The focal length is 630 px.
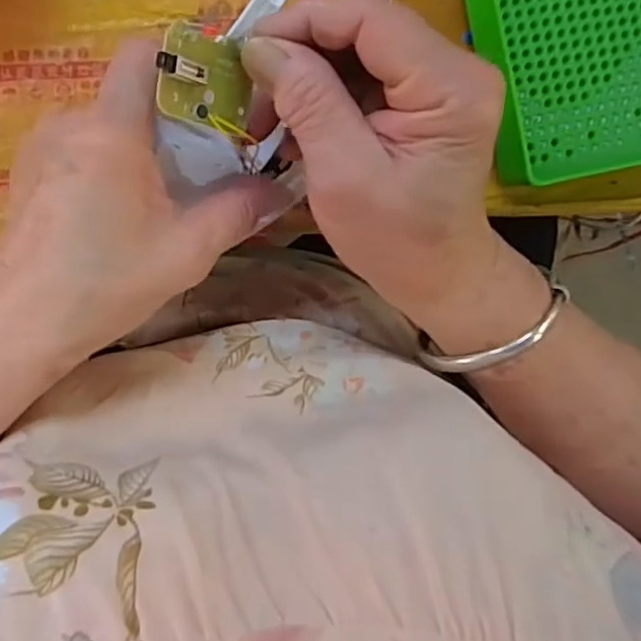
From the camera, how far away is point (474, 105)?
194 mm

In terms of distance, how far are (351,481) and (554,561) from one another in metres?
0.06

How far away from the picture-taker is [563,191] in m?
0.35

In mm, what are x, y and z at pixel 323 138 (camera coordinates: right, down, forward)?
(0, -62, 205)

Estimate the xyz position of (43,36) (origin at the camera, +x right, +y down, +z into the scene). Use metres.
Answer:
(-0.142, -0.146, 0.287)

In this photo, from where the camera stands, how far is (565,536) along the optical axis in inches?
8.78

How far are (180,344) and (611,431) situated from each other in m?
0.19

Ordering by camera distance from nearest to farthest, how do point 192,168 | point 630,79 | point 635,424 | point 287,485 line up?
point 287,485 < point 192,168 < point 635,424 < point 630,79

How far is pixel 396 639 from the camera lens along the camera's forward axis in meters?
0.19

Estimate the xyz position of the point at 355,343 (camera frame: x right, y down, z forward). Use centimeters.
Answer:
(1.4, 0.8, 30.6)

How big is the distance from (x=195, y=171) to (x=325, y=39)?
83 millimetres

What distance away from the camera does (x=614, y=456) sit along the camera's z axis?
29.8cm

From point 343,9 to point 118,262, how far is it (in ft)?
0.37

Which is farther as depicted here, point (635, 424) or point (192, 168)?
point (635, 424)

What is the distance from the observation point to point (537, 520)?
21.9cm

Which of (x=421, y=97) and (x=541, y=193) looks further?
(x=541, y=193)

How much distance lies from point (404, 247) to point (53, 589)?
152mm

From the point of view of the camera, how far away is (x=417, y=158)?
20.6cm

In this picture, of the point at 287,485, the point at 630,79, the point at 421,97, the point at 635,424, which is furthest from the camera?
the point at 630,79

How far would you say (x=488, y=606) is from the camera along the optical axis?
0.19 m

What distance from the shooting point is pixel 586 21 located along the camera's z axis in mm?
334

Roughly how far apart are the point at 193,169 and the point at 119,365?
3.75 inches
